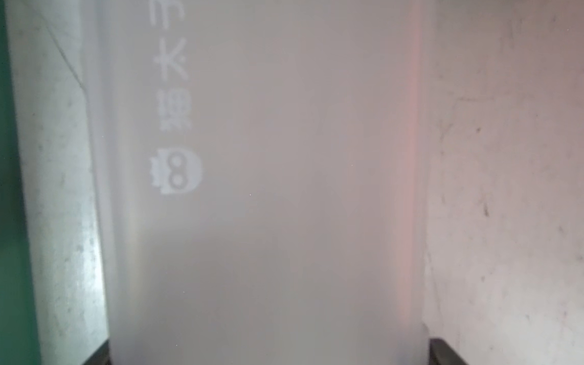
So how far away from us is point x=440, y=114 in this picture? approx. 0.098 meters
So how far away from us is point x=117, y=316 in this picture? approx. 0.092 meters
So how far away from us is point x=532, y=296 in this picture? approx. 0.112 meters
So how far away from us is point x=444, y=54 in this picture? approx. 0.095 meters
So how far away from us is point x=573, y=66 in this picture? approx. 0.099 meters
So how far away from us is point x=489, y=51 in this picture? approx. 0.096 meters
